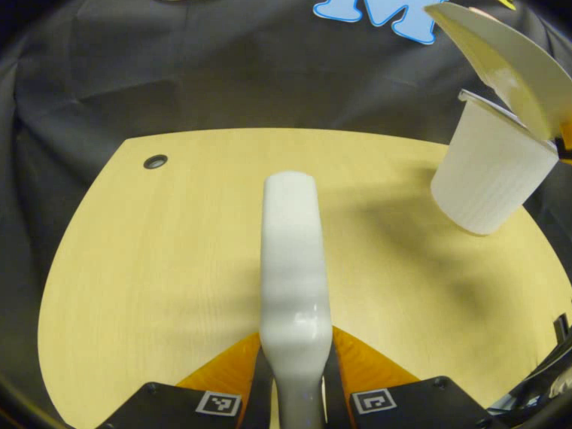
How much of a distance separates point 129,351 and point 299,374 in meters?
0.180

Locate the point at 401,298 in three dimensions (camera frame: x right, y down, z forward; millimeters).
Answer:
(118, 98, 214)

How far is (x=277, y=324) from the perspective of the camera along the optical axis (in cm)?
9.6

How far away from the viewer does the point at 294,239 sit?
0.121 metres

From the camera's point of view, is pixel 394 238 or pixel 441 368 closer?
pixel 441 368

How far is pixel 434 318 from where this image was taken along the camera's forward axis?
0.194 m

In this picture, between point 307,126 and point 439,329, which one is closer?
point 439,329

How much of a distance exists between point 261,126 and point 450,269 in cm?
43.5

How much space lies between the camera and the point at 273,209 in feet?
0.436

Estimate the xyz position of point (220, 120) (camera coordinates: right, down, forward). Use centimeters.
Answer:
(-13.2, -21.5, 44.2)

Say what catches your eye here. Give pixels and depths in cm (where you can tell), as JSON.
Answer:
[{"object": "white broom handle", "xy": [291, 248], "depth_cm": 11.7}, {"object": "bin", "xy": [485, 168]}, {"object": "dustpan", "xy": [512, 61]}, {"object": "black cloth wall", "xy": [188, 61]}, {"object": "wooden table", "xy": [159, 263], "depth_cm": 22.9}]

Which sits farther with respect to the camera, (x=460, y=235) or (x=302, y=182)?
(x=460, y=235)

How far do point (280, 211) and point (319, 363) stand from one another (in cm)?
9.1

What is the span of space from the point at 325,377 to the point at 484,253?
32.5cm

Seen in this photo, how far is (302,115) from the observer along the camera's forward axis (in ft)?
1.482

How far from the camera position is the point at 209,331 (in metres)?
0.183

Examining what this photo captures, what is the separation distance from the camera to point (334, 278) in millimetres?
230

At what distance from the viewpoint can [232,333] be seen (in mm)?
184
